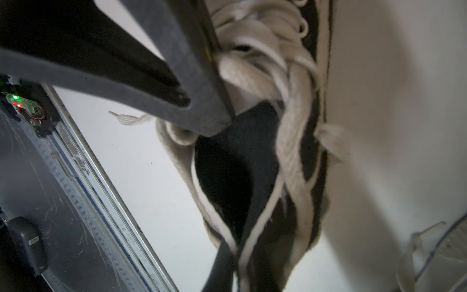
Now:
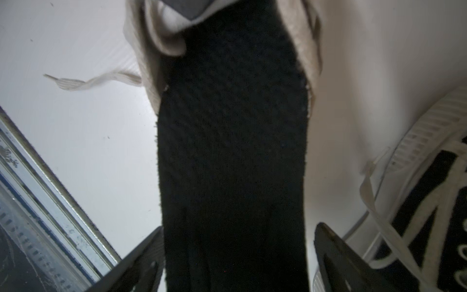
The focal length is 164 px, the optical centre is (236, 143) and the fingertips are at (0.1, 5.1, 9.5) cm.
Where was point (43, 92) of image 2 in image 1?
[108, 123]
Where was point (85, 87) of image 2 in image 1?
[137, 123]
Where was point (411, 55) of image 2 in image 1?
out of view
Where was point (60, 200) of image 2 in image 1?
[116, 205]
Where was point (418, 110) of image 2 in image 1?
out of view
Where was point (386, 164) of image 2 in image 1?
[438, 242]
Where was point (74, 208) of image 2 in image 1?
[126, 213]
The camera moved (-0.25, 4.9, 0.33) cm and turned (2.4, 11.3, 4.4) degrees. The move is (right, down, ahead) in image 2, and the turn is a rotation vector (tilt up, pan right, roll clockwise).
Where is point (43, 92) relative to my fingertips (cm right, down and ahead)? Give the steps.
Match in image 1: (108, 123)
Lens distortion: small
Corrected for the turn = (108, 123) rotated by (-2.4, -11.3, -4.4) degrees = (45, 140)
Disparity in y = 140 - 92 = 48 px
Pixels from centre = 140 - 143 = -3 px
Depth = (focal length * move down - pixels from centre * move ahead) / disparity = (164 * 4.9 - (-3) * 0.33) / 48 = (803.6 - (-0.99)) / 48 = 804.59 / 48 = 16.8 cm
Right of the camera: about -19.8 cm
Down from the camera: about -4.9 cm
Offset = (right, down, depth) - fingertips = (-19.8, -4.9, 16.8) - (0.1, 5.1, 9.5) = (-19.9, -10.0, 7.3) cm
Between the fingers? no
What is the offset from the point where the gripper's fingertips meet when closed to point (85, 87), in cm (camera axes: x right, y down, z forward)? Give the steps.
Match in image 1: (137, 123)
Lens distortion: small
Corrected for the turn = (137, 123) rotated by (-2.4, -11.3, -4.4) degrees = (85, 138)
Disparity in y = 138 - 87 = 51 px
Pixels from centre = 138 - 143 = -5 px
Depth = (focal length * move down - pixels from centre * move ahead) / disparity = (164 * 4.9 - (-5) * 0.33) / 51 = (803.6 - (-1.65)) / 51 = 805.25 / 51 = 15.8 cm
Right of the camera: about -14.6 cm
Down from the camera: about -5.0 cm
Offset = (right, down, depth) - fingertips = (-14.6, -5.0, 15.8) - (0.1, 5.1, 9.5) = (-14.7, -10.1, 6.3) cm
Between the fingers? no
